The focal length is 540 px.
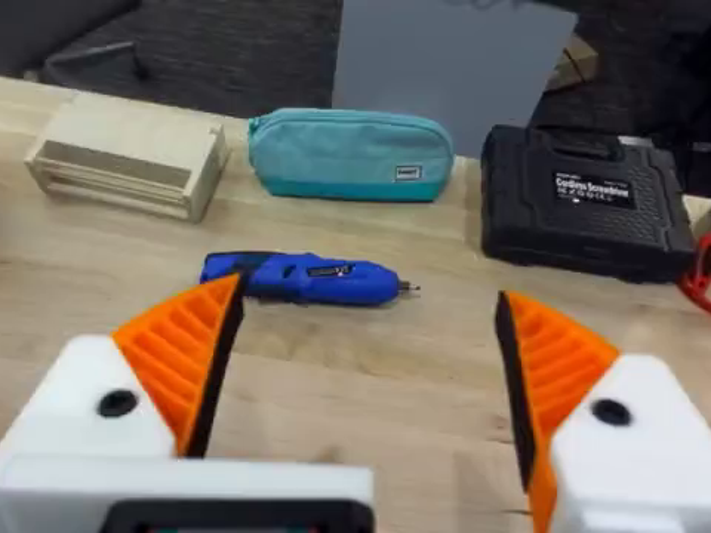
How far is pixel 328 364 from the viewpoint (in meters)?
0.548

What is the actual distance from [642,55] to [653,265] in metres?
2.138

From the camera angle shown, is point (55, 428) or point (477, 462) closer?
point (55, 428)

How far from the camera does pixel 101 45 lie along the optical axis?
2.054 meters

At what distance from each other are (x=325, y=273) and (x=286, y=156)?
152mm

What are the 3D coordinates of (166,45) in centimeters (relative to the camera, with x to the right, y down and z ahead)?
(-73.3, -86.1, 208.2)

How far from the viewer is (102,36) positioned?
2.082 metres

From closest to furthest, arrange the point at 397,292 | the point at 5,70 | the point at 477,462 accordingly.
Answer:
the point at 477,462 < the point at 397,292 < the point at 5,70

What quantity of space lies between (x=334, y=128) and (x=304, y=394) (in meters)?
0.285

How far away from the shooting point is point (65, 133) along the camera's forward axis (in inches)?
23.67

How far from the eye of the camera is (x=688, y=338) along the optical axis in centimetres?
59.7

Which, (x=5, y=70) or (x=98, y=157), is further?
(x=5, y=70)

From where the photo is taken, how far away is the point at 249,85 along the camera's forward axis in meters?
2.017

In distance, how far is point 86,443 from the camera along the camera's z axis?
10.8 centimetres

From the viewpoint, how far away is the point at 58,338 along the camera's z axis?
536 mm

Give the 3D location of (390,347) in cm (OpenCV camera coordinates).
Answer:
(3.6, 8.4, 56.3)

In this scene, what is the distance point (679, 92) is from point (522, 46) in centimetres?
125.7

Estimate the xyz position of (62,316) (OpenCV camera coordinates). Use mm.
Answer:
(-297, 50, 548)

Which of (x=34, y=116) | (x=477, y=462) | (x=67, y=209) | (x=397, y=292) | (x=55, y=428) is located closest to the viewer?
(x=55, y=428)

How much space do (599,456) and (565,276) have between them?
55.0cm

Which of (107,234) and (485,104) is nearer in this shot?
(107,234)

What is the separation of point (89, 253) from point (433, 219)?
38.9 cm

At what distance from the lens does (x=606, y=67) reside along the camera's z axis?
2.255m
